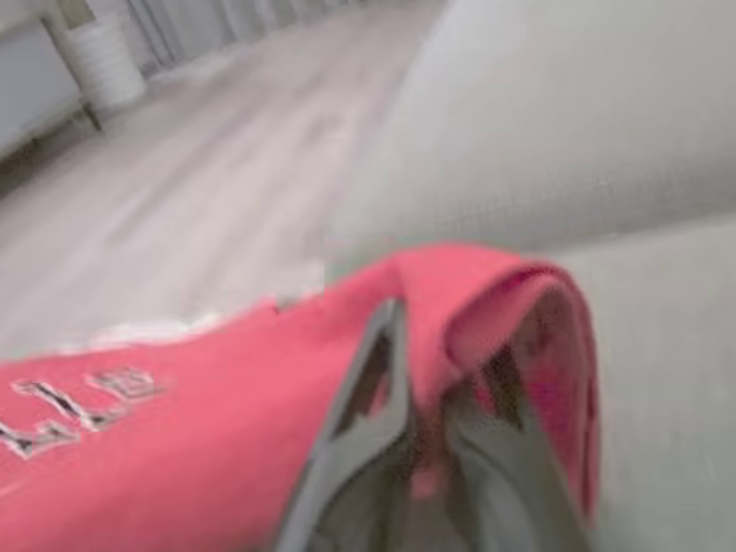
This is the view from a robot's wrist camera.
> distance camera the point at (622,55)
Approximately 59.9 centimetres.
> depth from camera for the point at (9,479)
It's roughly 23.4 centimetres from the lens.
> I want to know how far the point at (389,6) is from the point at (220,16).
About 101.9 centimetres apart.
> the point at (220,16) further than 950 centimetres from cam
no
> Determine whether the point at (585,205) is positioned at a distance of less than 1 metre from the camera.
yes
